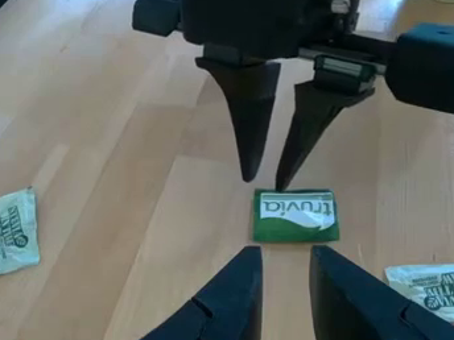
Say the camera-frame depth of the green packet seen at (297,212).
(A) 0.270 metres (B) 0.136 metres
A
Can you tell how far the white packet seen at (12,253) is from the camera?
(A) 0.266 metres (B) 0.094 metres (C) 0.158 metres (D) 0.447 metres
A
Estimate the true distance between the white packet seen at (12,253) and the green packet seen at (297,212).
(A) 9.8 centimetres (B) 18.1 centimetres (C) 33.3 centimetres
B
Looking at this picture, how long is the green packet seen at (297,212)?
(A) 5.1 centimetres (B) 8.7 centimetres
A
